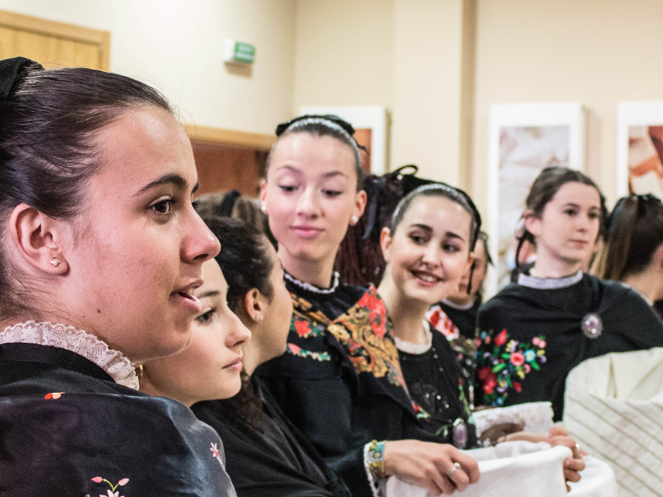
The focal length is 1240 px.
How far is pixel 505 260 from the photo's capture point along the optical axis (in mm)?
7146

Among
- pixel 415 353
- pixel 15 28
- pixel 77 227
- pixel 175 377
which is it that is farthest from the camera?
pixel 15 28

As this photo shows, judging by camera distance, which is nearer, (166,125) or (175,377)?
(166,125)

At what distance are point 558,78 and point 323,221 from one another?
5.18 metres

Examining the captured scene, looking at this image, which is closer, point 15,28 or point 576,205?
point 576,205

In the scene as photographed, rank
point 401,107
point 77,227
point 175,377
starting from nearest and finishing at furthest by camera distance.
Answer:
point 77,227 → point 175,377 → point 401,107

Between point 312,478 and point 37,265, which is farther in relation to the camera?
point 312,478

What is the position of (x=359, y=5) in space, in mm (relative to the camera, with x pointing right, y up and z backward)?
(178, 1487, -7628)

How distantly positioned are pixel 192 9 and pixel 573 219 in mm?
4360

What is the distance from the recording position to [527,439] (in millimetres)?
2300

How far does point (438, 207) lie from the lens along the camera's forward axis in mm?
2476

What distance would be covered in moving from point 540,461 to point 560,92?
17.7 feet

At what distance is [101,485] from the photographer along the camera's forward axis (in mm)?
866

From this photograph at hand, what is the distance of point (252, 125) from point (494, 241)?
1.62 meters

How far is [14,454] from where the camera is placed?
0.88m

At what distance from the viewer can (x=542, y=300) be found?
9.93 feet

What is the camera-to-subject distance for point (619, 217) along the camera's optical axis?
3.31m

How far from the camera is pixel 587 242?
302 cm

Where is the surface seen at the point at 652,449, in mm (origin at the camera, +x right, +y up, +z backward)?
(708, -443, -2676)

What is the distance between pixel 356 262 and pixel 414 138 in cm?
412

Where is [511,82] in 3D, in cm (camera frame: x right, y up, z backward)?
(106, 97, -723)

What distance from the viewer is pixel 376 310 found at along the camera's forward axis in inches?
86.5

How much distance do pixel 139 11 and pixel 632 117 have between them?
8.97 ft
